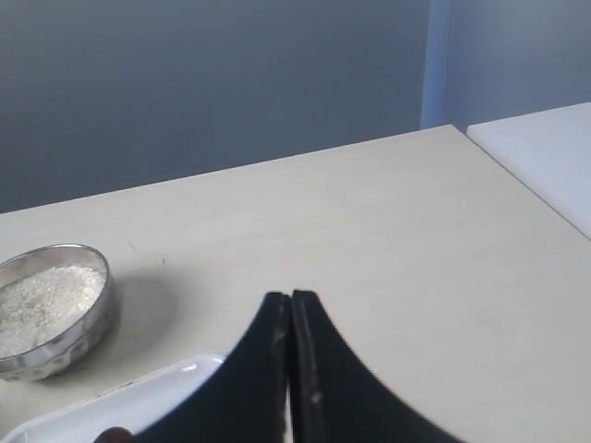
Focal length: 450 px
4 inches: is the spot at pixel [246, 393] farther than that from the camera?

No.

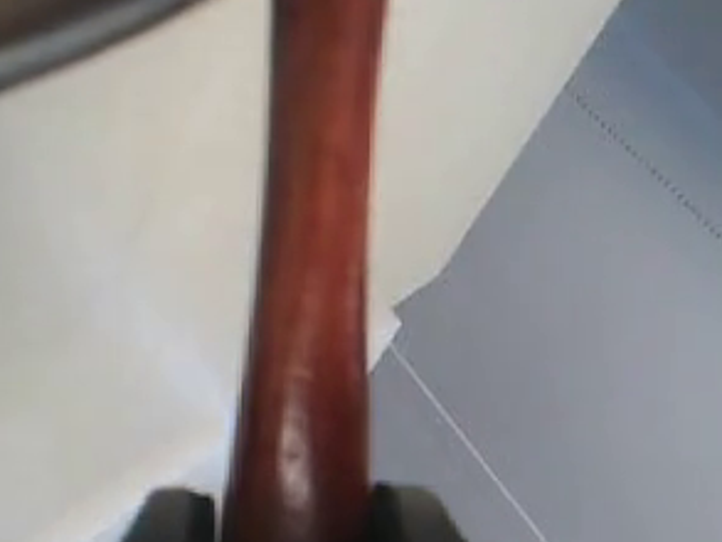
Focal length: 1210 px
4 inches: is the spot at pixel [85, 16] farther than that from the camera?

No.

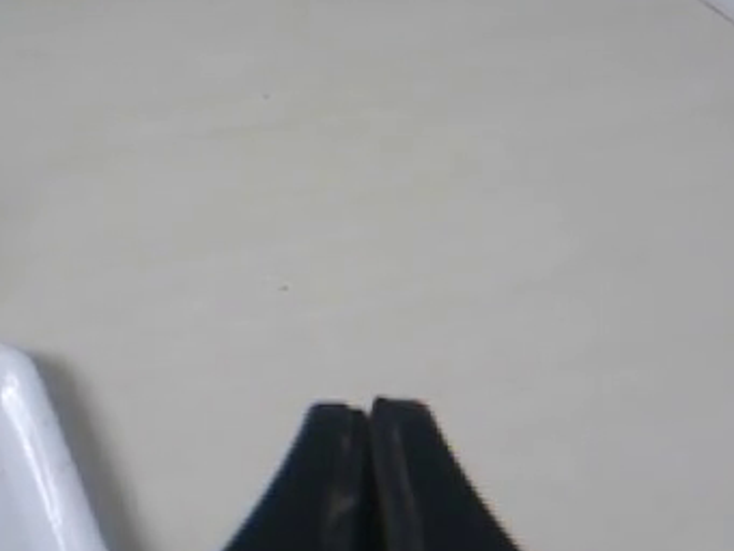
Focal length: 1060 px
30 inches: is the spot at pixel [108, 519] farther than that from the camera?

No.

